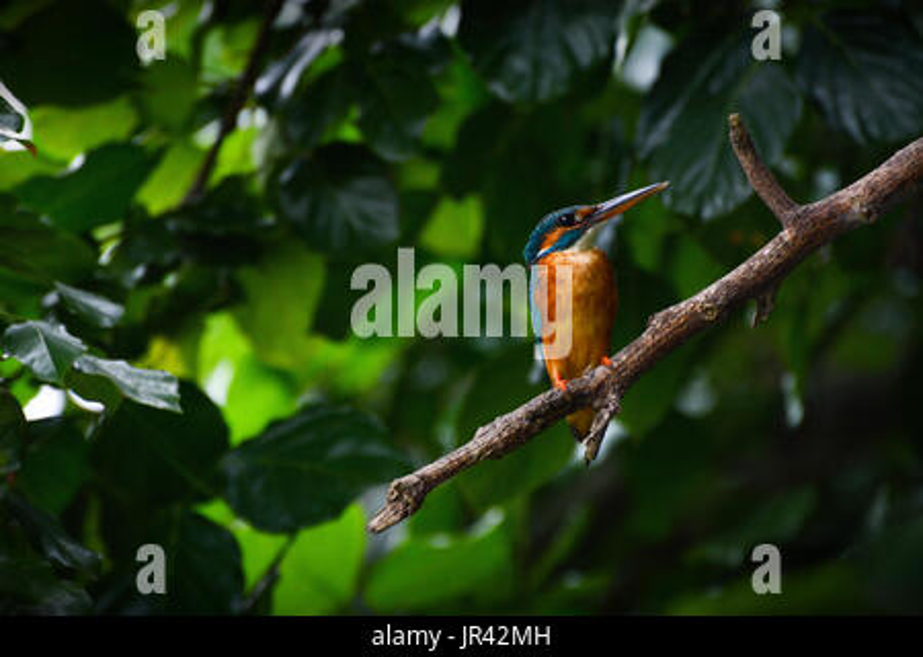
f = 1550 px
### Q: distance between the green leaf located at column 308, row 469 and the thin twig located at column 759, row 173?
I get 35.8 centimetres.

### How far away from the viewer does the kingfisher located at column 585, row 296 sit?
Close to 73.2 centimetres.

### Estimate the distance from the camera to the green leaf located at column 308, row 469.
The green leaf located at column 308, row 469 sits about 91.9 centimetres away.

